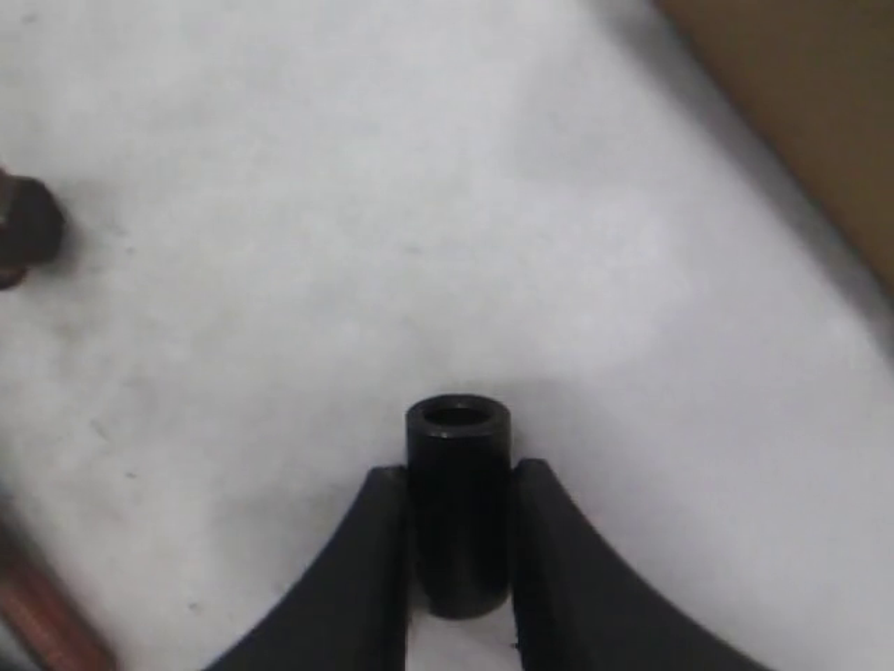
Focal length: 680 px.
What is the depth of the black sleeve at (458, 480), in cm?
10.9
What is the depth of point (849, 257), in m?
0.13
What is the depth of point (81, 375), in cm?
12.0
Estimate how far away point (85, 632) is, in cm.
12.6
